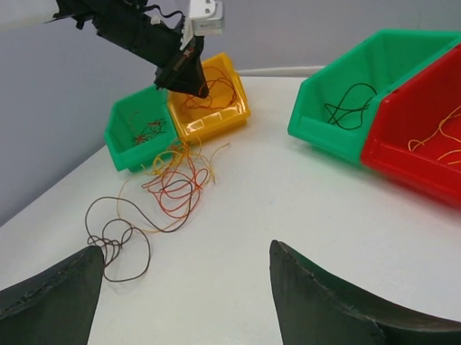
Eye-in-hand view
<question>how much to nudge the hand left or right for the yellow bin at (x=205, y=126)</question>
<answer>Right by 1.9 cm</answer>
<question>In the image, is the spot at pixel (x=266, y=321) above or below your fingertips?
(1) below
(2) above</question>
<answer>1</answer>
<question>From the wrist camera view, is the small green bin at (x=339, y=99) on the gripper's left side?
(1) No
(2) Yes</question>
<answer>1</answer>
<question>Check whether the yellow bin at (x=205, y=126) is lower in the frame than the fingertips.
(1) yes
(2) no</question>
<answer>2</answer>
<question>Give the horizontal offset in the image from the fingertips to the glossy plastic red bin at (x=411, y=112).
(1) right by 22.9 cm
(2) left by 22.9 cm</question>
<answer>1</answer>
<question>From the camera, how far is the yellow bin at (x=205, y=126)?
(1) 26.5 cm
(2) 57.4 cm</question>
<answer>2</answer>
